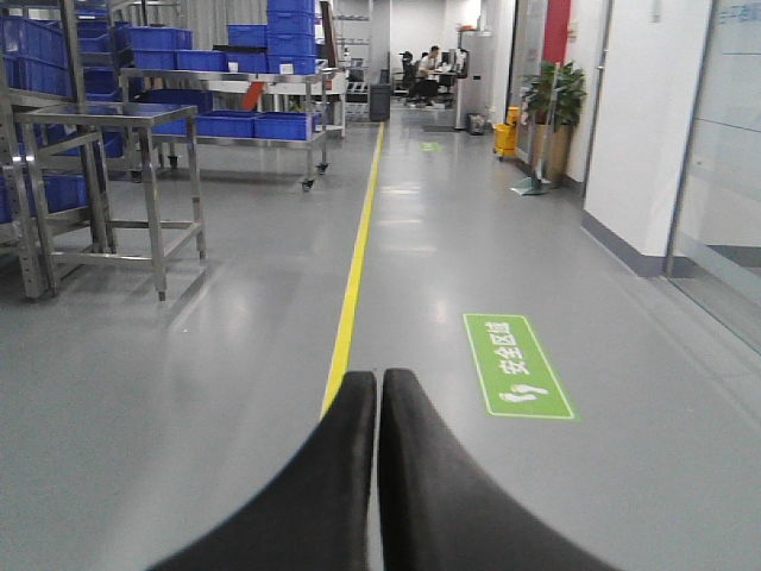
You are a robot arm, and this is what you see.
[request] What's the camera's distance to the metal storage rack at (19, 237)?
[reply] 239.3 cm
